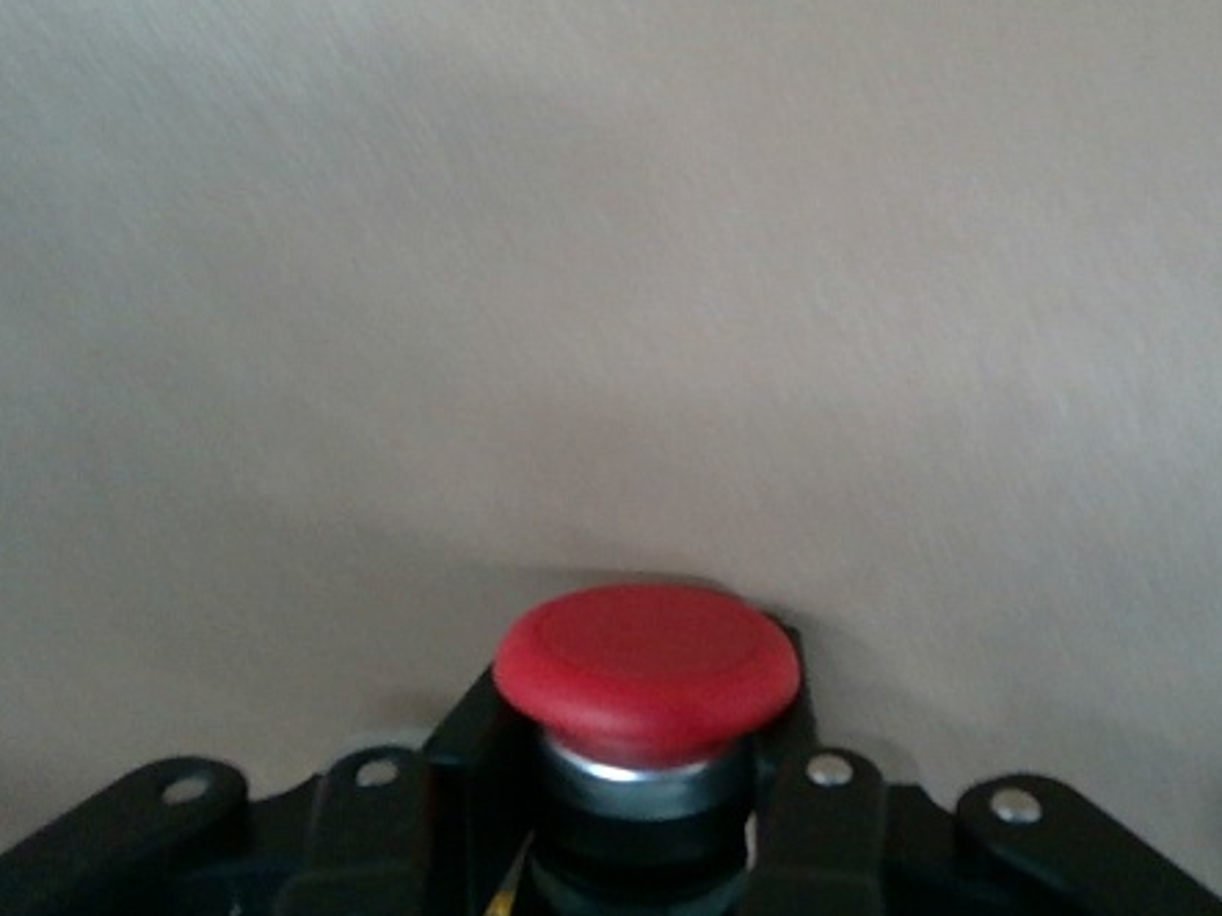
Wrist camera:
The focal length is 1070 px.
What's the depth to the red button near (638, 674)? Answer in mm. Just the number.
126

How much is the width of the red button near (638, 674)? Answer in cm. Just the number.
3.8

